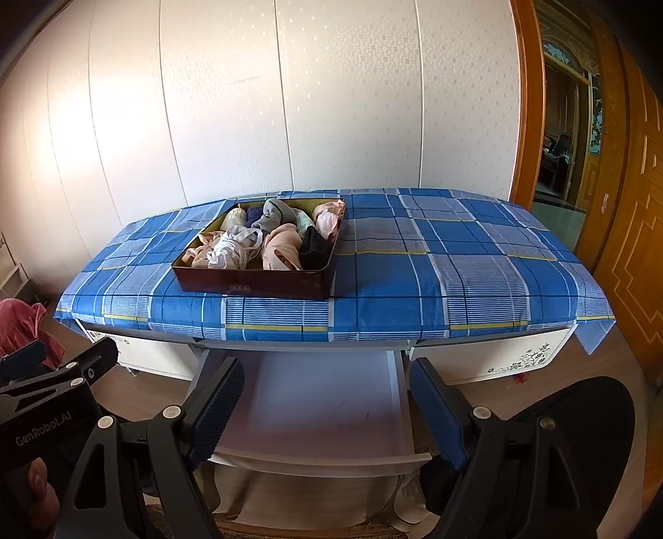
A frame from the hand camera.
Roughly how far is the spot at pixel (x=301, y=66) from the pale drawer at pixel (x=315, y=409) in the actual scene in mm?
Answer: 789 mm
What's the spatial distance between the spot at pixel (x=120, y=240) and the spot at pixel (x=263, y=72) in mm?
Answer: 644 mm
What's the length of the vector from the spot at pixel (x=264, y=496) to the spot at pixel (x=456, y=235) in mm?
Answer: 728 mm
